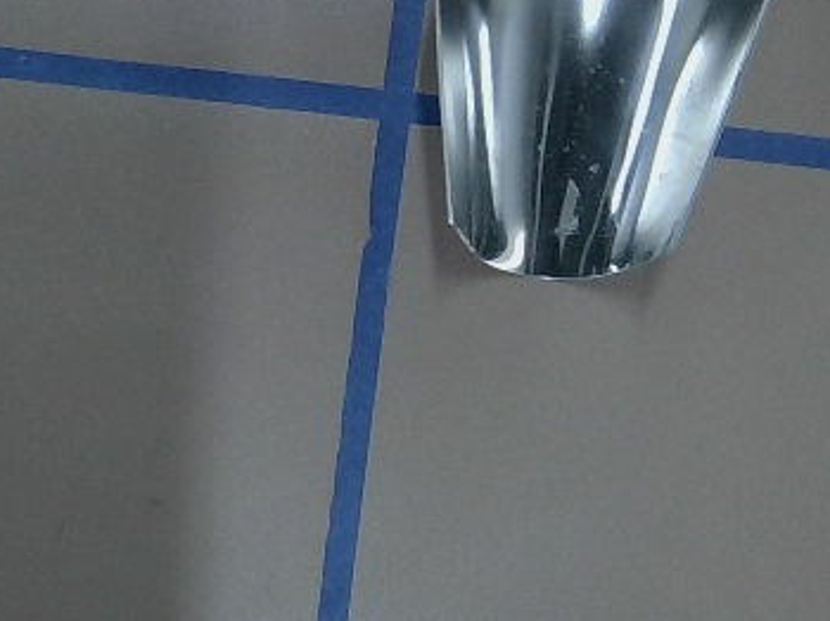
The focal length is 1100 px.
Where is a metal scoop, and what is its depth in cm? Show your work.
Position in the image: (603, 22)
Endpoints: (435, 10), (764, 10)
Span in the image = 764 - 435 = 329 px
Real span ≈ 9.4 cm
Distance from the camera = focal length × real span / span in the image = 1100 × 9.4 / 329 = 31.4 cm
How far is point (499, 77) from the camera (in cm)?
32.6
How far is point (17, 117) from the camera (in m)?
0.36
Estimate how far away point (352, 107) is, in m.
0.36
